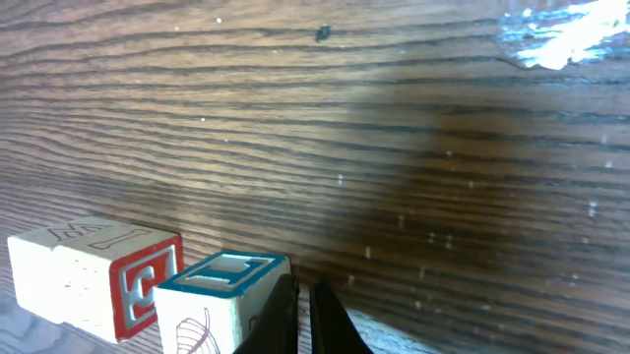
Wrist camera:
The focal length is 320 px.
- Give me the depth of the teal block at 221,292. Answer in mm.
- approximately 83 mm
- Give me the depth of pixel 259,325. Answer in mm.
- approximately 63 mm
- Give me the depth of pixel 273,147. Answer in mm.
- approximately 102 mm
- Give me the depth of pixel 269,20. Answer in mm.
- approximately 96 mm
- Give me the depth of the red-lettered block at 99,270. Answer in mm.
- approximately 102 mm
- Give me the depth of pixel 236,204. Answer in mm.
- approximately 111 mm
